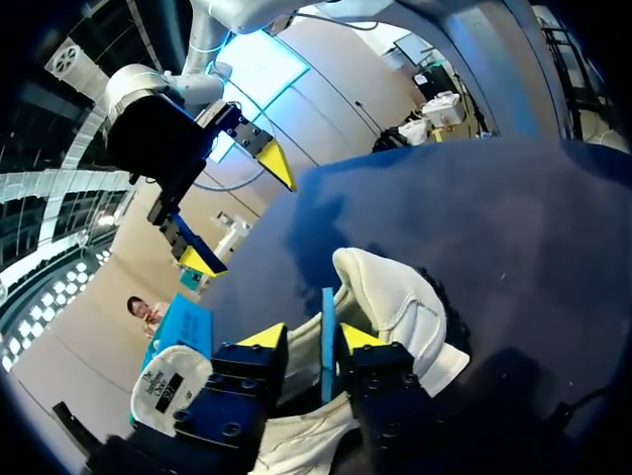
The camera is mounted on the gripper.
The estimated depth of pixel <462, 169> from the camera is 237 mm.
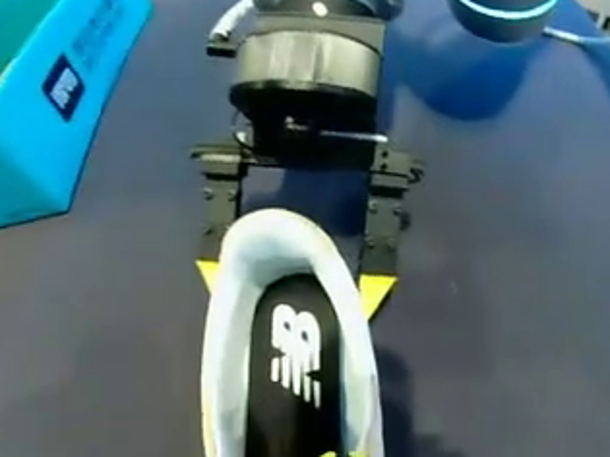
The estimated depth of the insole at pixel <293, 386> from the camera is 218 mm.
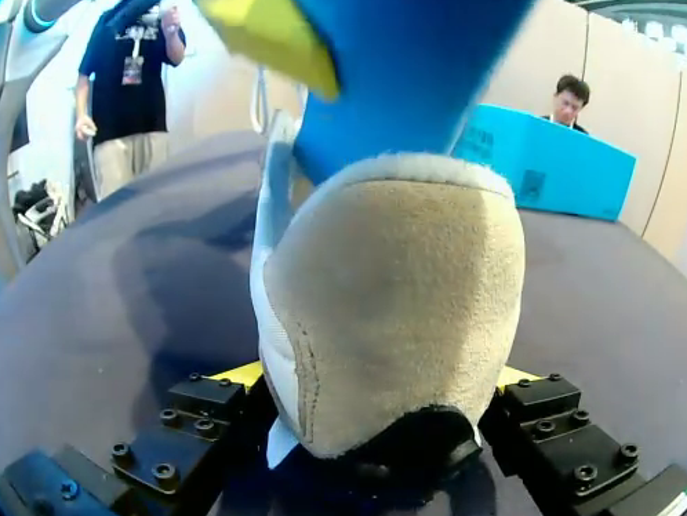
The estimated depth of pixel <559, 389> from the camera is 64 mm.
